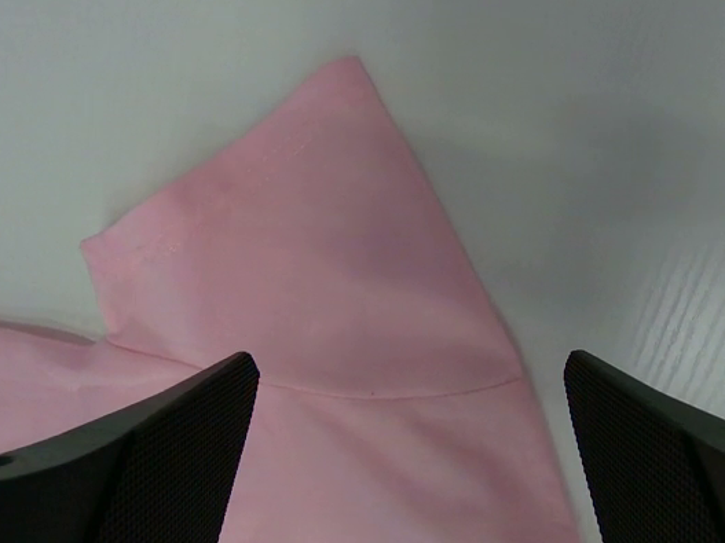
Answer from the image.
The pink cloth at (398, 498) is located 10 cm from the end effector's fingertips.
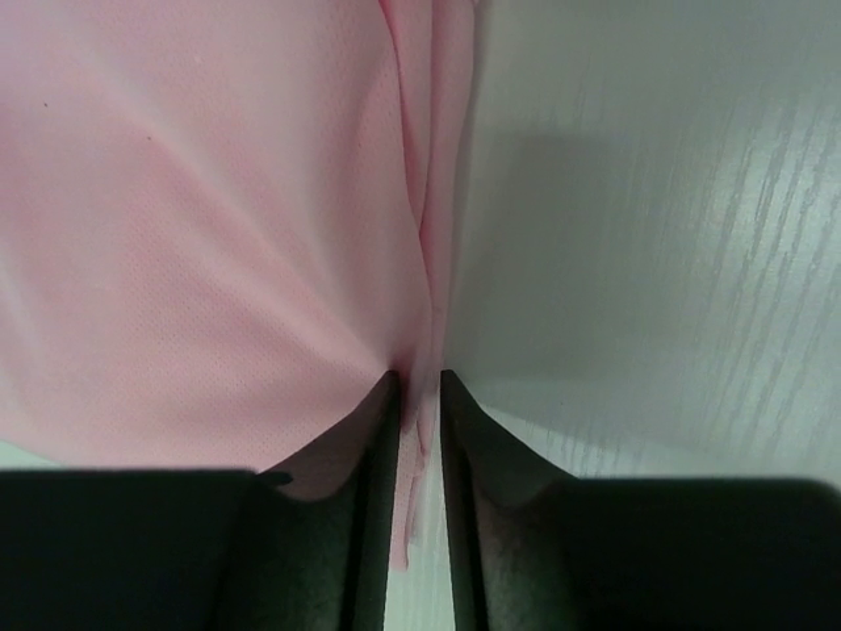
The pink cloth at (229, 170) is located 8 cm from the end effector's fingertips.
